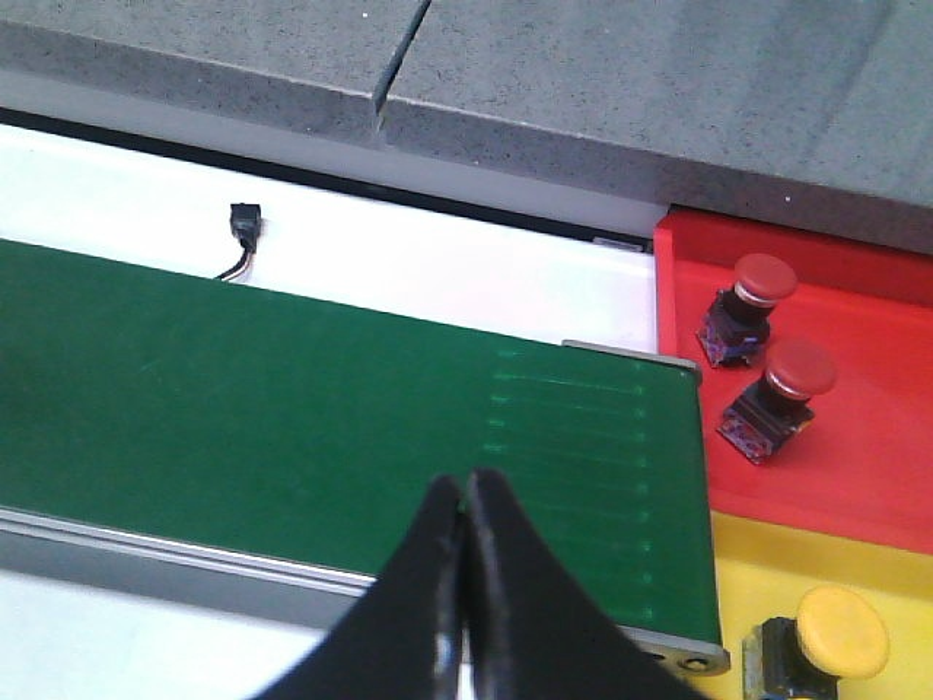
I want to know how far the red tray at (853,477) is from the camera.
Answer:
436 mm
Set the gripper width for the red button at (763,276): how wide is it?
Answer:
36 mm
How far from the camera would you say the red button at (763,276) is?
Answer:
435 mm
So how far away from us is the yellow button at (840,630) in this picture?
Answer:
299 mm
